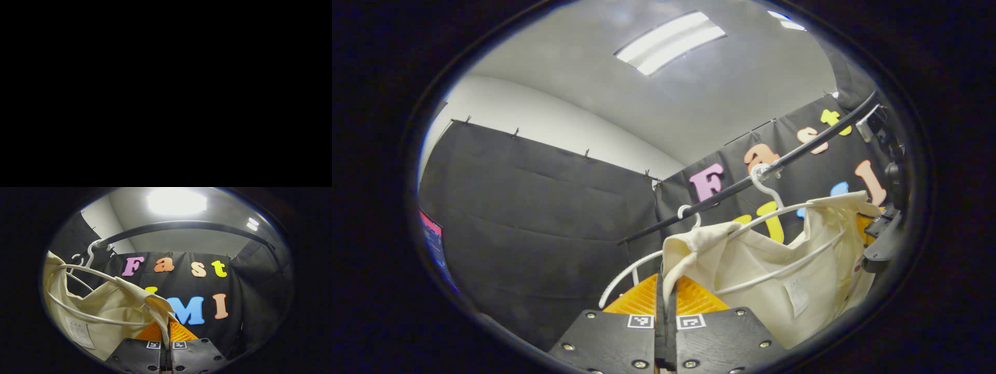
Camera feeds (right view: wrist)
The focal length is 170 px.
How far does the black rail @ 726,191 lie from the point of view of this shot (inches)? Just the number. 11
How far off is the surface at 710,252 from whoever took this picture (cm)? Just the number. 15
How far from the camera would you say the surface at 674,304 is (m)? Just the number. 0.09
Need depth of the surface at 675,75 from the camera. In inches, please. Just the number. 60
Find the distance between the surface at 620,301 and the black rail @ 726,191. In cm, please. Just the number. 26
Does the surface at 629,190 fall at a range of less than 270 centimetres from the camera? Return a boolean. true
